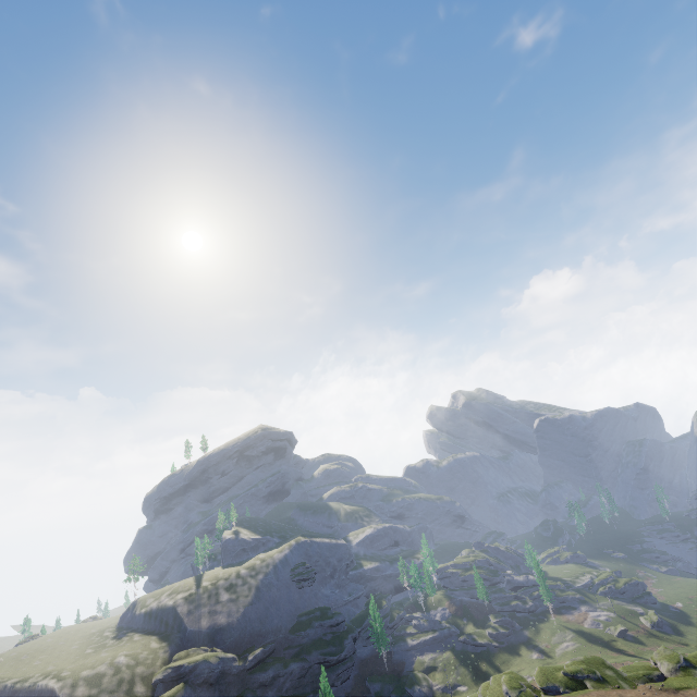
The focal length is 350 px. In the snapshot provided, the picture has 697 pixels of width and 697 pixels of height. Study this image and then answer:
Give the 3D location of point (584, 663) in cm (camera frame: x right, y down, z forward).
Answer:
(3023, 4043, 4469)

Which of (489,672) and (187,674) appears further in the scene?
(489,672)

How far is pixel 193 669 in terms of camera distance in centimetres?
6900

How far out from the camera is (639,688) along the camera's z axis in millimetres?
41281

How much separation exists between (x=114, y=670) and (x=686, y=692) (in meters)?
95.7

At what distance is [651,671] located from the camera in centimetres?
4416

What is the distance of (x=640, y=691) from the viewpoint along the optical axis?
1603 inches

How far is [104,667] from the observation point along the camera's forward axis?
71.7m

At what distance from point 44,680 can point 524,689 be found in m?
89.8

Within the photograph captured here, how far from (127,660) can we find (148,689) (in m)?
8.52

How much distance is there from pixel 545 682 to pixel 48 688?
89.7m

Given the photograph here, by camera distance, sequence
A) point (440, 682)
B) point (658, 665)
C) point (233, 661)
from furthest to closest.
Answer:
point (440, 682)
point (233, 661)
point (658, 665)

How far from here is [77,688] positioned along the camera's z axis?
221 ft

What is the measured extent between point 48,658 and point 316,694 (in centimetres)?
6153

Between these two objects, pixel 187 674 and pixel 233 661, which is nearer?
pixel 187 674

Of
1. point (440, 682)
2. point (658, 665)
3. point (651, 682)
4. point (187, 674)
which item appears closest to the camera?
point (651, 682)

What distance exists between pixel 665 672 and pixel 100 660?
100953 mm

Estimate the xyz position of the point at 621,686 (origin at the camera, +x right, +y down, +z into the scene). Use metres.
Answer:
(32.36, 40.12, 41.34)

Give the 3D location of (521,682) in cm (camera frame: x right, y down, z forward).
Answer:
(2223, 4298, 4488)

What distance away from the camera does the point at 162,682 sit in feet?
223

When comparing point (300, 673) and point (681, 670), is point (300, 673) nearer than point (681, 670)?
No

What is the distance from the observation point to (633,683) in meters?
42.2

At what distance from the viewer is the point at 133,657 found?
244 feet
